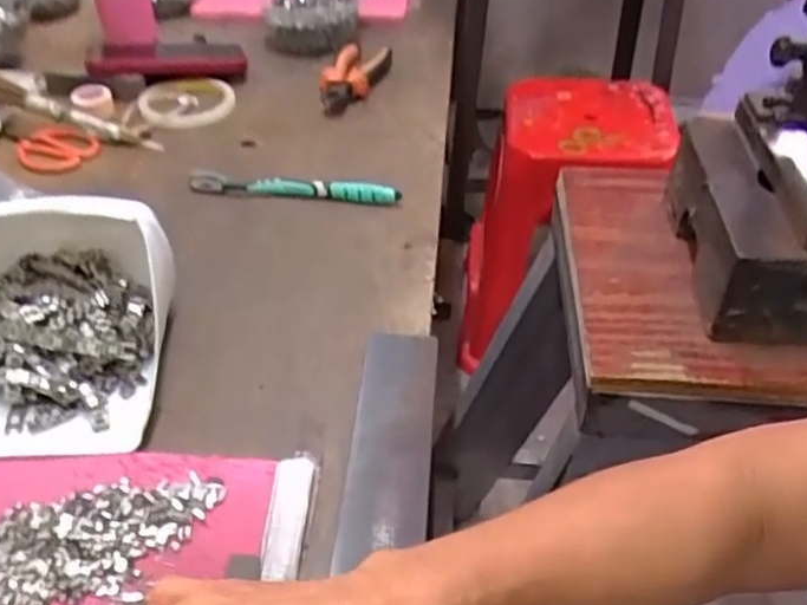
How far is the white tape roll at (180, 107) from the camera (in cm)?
85.0
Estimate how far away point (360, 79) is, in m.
0.870
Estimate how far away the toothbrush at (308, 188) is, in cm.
70.4
